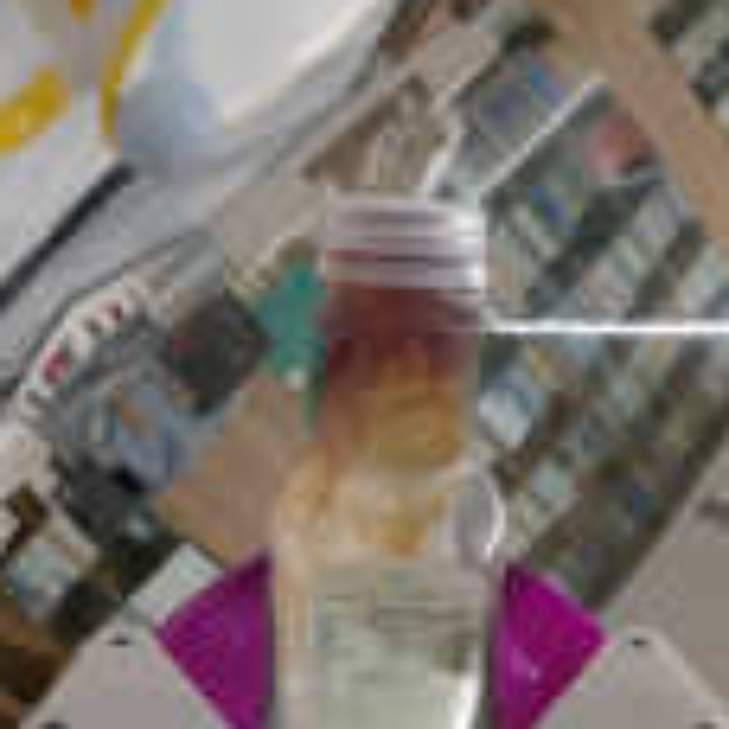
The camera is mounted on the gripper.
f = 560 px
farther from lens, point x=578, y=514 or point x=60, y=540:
Point x=578, y=514
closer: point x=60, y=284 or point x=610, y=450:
Point x=60, y=284
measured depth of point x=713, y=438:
2.86 m
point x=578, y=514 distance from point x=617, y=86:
2.28 m
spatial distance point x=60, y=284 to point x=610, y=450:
2.74 m
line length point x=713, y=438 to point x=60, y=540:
3.49 m
